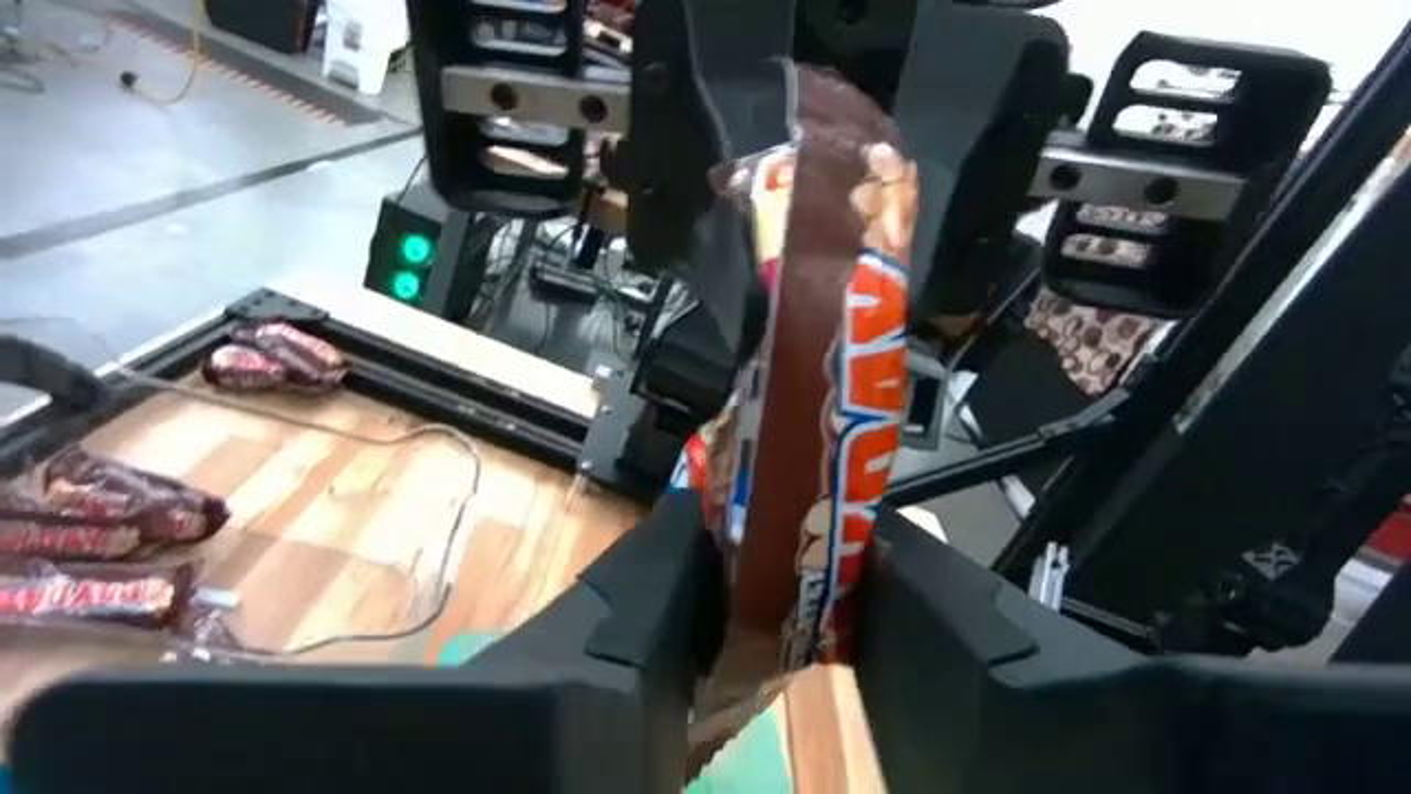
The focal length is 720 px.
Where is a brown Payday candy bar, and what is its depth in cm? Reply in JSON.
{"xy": [785, 464], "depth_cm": 7.8}
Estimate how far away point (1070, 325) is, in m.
3.169
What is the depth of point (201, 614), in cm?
38.6
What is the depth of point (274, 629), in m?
0.397
